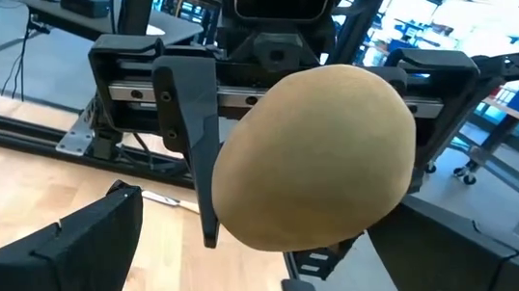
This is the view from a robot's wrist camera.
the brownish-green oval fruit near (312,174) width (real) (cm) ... 6
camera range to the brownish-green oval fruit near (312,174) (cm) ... 7
